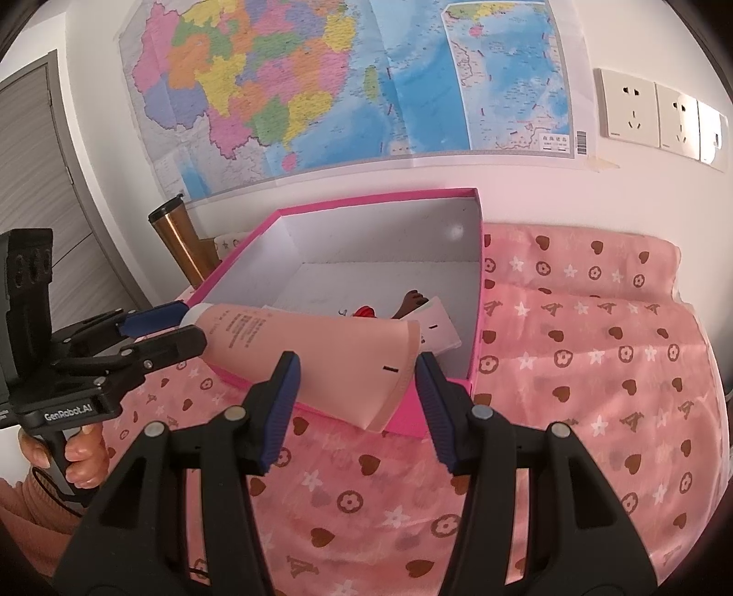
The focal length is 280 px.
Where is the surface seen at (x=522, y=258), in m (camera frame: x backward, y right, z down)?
(-0.310, 0.211, -0.038)

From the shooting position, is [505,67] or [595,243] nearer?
[505,67]

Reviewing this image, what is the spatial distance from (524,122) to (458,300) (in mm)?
225

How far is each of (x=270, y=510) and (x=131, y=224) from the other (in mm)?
1245

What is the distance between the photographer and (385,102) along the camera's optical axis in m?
0.29

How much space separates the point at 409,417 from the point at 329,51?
0.41 metres

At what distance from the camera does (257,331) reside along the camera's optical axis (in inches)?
5.88

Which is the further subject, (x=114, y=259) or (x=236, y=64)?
(x=114, y=259)

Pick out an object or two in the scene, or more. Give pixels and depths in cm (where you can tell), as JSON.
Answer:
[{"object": "counter", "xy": [596, 367]}, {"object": "white packet", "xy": [438, 326], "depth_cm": 22.6}]

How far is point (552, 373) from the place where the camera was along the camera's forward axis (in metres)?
0.21

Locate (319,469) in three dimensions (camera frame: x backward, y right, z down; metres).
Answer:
(-0.206, -0.031, 0.156)

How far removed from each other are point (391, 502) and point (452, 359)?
0.465 feet

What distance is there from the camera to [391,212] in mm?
349

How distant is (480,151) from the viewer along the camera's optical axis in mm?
284

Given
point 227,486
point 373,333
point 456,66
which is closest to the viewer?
point 227,486

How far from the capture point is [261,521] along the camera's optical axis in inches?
6.67

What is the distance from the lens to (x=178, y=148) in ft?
1.63

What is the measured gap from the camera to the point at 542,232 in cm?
28.5
